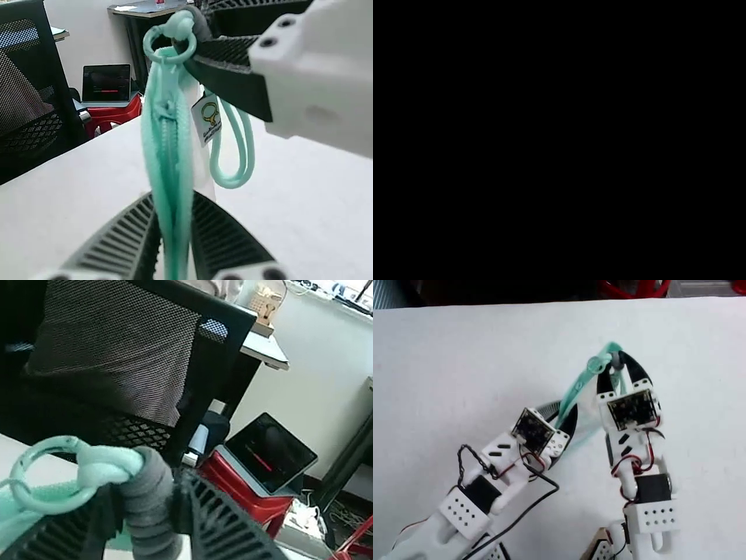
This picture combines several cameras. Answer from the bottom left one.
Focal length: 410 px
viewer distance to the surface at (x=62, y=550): 3.7 inches
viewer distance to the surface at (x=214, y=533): 3.9 inches
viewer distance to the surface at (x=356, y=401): 85.2 inches
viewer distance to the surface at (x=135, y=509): 4.8 inches
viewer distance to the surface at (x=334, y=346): 81.5 inches
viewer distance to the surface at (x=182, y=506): 4.7 inches
